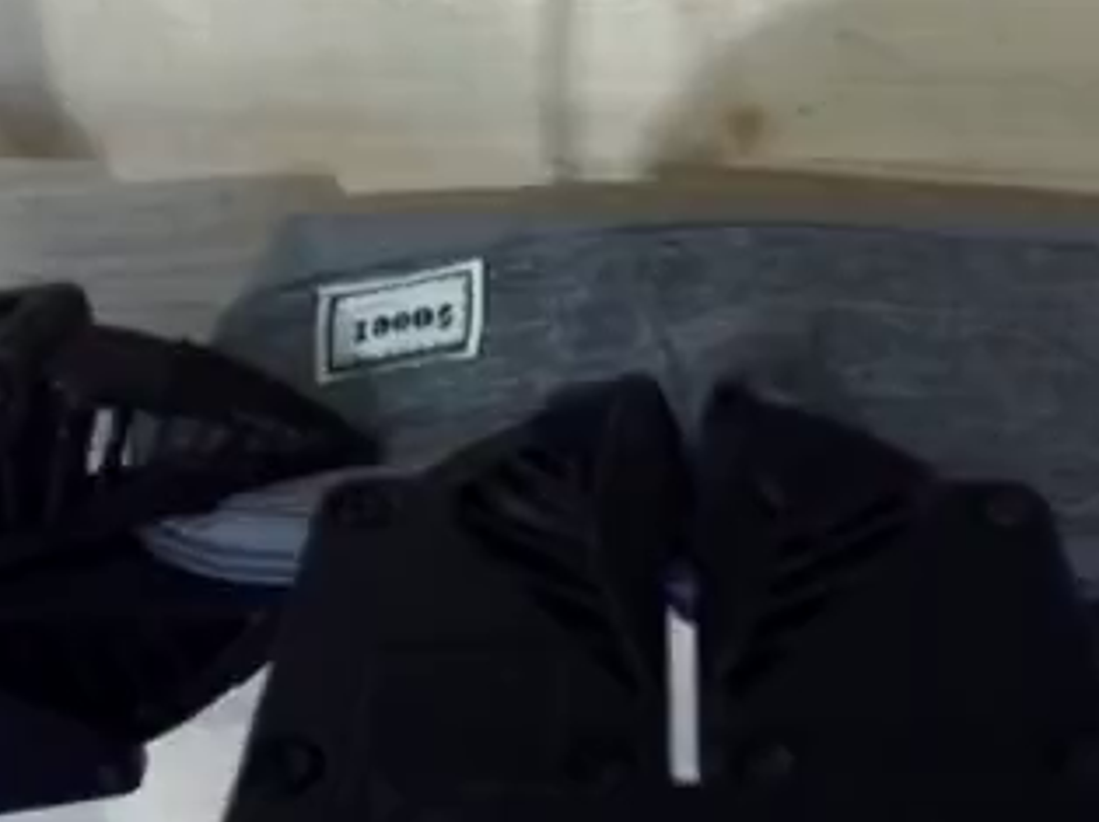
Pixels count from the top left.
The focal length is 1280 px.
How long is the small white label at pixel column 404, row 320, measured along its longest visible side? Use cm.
Roughly 3.5 centimeters at its longest.
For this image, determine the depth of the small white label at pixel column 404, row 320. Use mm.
Close to 254 millimeters.
